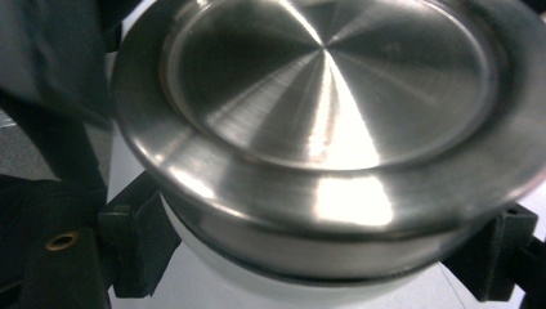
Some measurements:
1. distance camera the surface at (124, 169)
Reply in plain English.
Around 21.1 centimetres.
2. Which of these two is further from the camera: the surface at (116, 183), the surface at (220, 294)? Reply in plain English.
The surface at (116, 183).
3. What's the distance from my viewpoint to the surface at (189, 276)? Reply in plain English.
16.8 centimetres.
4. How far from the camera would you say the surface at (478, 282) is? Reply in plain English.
About 7.6 centimetres from the camera.
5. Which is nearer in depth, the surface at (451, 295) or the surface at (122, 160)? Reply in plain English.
Going with the surface at (451, 295).
